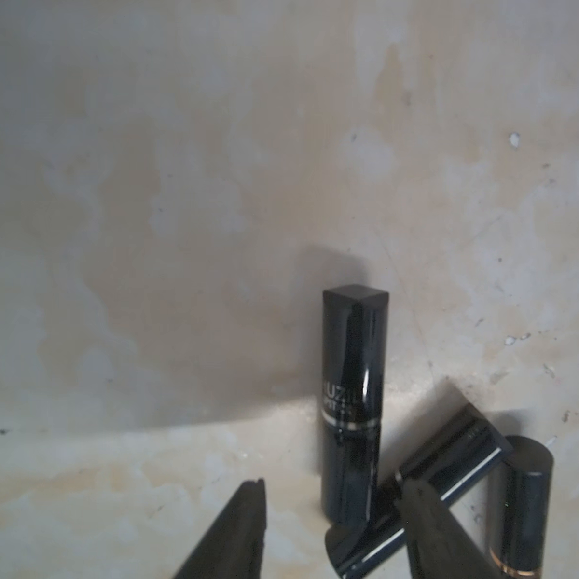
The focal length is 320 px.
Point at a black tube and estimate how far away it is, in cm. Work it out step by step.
Location: (354, 304)
Endpoints: (322, 403), (382, 404)
Size in the image = √((382 - 322)² + (404 - 403)²) = 60 px
True size ≈ 1.8 cm
Depth = focal length × true size / size in the image = 320 × 1.8 / 60 = 9.6 cm
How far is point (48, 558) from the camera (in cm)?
11.7
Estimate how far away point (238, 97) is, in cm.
8.6
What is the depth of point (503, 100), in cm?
9.5
